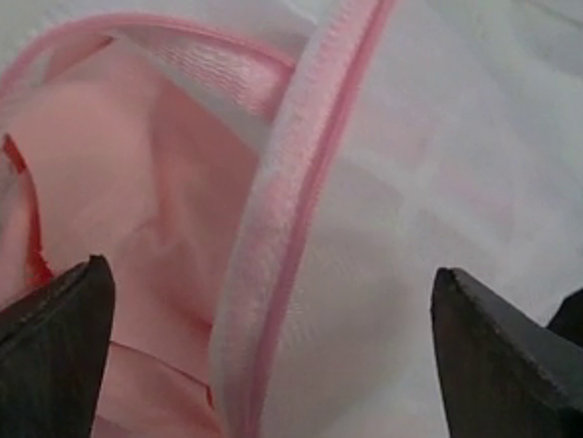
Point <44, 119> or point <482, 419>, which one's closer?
point <482, 419>
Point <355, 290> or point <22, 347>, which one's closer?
point <22, 347>
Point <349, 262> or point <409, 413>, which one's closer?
point <349, 262>
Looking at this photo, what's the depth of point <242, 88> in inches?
5.7
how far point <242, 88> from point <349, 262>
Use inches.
1.6
